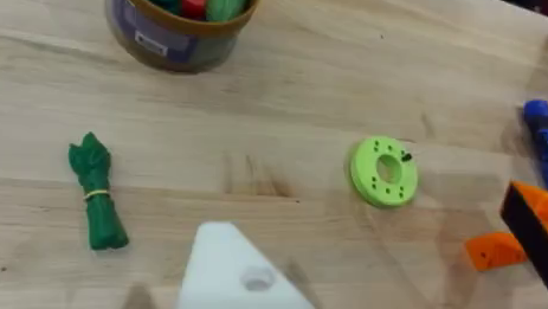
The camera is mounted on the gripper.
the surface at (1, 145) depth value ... 0.393 metres
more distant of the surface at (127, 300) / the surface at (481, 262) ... the surface at (481, 262)
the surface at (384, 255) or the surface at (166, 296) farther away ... the surface at (384, 255)
